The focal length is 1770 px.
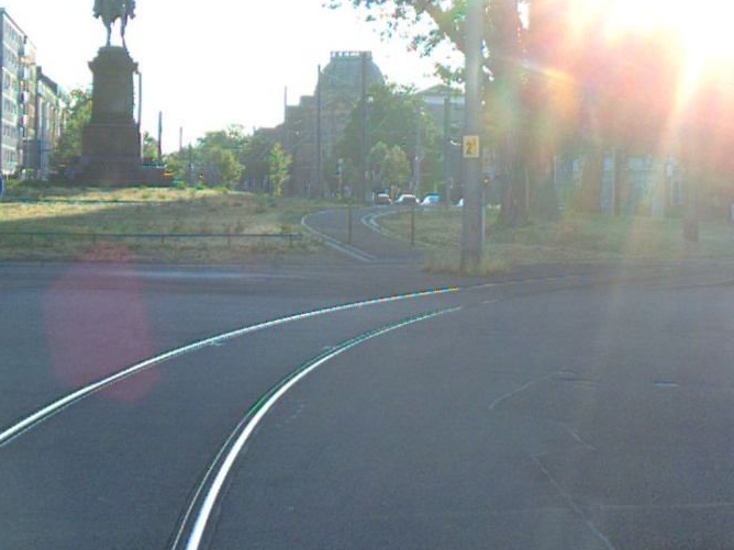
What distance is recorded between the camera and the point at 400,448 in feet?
35.7

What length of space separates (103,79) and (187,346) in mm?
61394

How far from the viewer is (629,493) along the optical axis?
9502 mm

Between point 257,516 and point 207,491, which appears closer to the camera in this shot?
point 257,516

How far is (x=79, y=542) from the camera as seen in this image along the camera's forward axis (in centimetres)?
784

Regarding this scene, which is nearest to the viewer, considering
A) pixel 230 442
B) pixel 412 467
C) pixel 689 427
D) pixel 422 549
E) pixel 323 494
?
pixel 422 549

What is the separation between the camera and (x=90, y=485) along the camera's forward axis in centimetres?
934

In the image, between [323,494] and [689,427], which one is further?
[689,427]

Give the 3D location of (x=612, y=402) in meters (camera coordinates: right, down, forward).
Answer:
(1.85, 0.91, 13.54)

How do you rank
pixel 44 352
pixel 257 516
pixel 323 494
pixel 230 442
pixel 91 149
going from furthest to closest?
1. pixel 91 149
2. pixel 44 352
3. pixel 230 442
4. pixel 323 494
5. pixel 257 516

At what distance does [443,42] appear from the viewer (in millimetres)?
57274

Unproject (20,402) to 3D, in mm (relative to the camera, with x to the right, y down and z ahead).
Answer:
(-2499, 876, 12758)

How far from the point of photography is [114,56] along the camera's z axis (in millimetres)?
77918

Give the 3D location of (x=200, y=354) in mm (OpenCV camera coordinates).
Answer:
(-1596, 719, 17015)

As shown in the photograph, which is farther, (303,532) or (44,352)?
(44,352)

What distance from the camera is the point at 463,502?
9011 millimetres

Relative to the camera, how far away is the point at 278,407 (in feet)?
41.4

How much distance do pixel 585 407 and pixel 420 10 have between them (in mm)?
33667

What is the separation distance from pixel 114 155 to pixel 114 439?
67360mm

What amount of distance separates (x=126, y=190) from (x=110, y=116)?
609 centimetres

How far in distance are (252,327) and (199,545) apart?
1245 cm

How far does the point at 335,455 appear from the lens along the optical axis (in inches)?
414

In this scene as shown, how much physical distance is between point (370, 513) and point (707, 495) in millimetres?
2007
